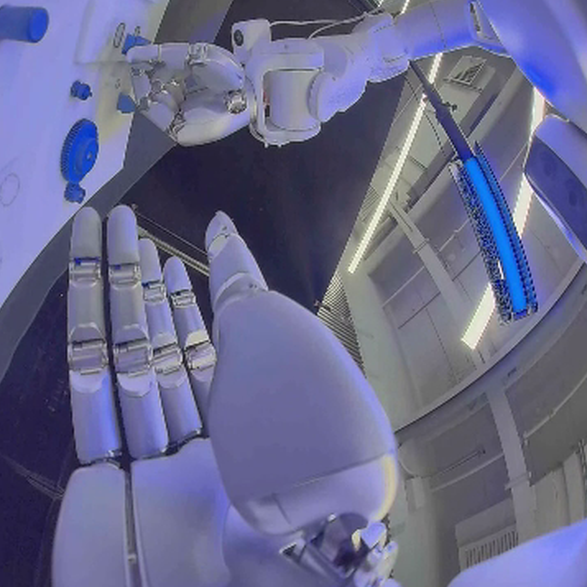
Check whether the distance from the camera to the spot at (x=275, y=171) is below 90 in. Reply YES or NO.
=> YES
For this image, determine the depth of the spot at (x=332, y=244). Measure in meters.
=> Close to 1.443 m.
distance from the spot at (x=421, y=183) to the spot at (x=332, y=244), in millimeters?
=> Close to 2431 mm.
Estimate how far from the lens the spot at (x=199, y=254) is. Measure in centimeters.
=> Approximately 91.2 cm.
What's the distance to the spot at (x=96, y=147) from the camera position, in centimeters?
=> 16.7 cm from the camera.
